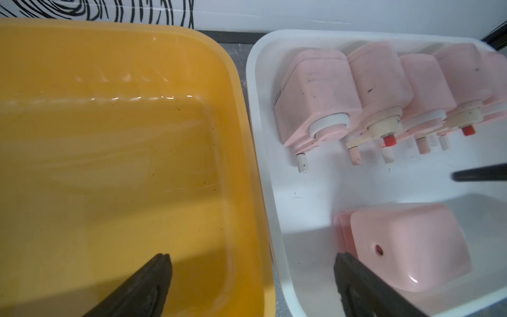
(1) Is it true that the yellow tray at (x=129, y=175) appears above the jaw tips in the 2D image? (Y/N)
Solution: Y.
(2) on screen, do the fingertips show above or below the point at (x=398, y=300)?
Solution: In the frame, the fingertips are above the point at (x=398, y=300).
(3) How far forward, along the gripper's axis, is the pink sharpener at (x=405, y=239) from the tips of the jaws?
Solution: Around 0.029 m forward.
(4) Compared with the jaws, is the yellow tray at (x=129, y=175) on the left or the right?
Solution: That's left.
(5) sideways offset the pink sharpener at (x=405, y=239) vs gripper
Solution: Maybe 0.114 m to the right.
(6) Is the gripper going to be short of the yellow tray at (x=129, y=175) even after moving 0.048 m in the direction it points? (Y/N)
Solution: Y.
